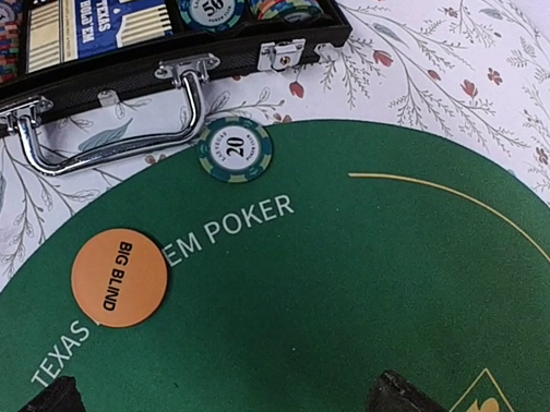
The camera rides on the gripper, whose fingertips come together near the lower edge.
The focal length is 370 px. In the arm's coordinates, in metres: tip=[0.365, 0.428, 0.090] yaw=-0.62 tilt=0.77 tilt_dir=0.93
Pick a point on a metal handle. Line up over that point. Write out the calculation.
Metal handle: pixel (135, 145)
Spot straight below the gripper: (221, 370)
Gap right in the image ≈ -0.043 m
Gap up in the image ≈ 0.114 m
Image right, in the arm's axes = (cos(yaw), sin(yaw)) = (cos(-0.62), sin(-0.62)) = (0.814, -0.581)
Image up, in the arm's axes = (-sin(yaw), cos(yaw)) = (0.581, 0.814)
Move = gap right × image right + gap up × image up = -0.043 × (0.814, -0.581) + 0.114 × (0.581, 0.814) = (0.031, 0.118) m
Target = tip + move = (0.365, 0.428) + (0.031, 0.118) = (0.396, 0.546) m
Length of the move = √(0.031² + 0.118²) = 0.122 m
Lined up before the move (within 0.02 m)? 0.122 ≥ 0.02, so no
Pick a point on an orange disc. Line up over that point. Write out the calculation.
Orange disc: pixel (121, 269)
Spot straight below the gripper: (221, 370)
Gap right in the image ≈ -0.048 m
Gap up in the image ≈ 0.048 m
Image right, in the arm's axes = (cos(yaw), sin(yaw)) = (cos(-0.62), sin(-0.62)) = (0.814, -0.581)
Image up, in the arm's axes = (-sin(yaw), cos(yaw)) = (0.581, 0.814)
Move = gap right × image right + gap up × image up = -0.048 × (0.814, -0.581) + 0.048 × (0.581, 0.814) = (-0.011, 0.067) m
Target = tip + move = (0.365, 0.428) + (-0.011, 0.067) = (0.354, 0.495) m
Length of the move = √((-0.011)² + 0.067²) = 0.068 m
Lined up before the move (within 0.02 m)? 0.068 ≥ 0.02, so no
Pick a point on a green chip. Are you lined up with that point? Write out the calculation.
Green chip: pixel (235, 147)
Spot straight below the gripper: (221, 370)
Gap right in the image ≈ 0.009 m
Gap up in the image ≈ 0.113 m
Image right, in the arm's axes = (cos(yaw), sin(yaw)) = (cos(-0.62), sin(-0.62)) = (0.814, -0.581)
Image up, in the arm's axes = (-sin(yaw), cos(yaw)) = (0.581, 0.814)
Move = gap right × image right + gap up × image up = 0.009 × (0.814, -0.581) + 0.113 × (0.581, 0.814) = (0.073, 0.087) m
Target = tip + move = (0.365, 0.428) + (0.073, 0.087) = (0.438, 0.515) m
Length of the move = √(0.073² + 0.087²) = 0.114 m
Lined up (within 0.02 m)? 0.114 ≥ 0.02, so no
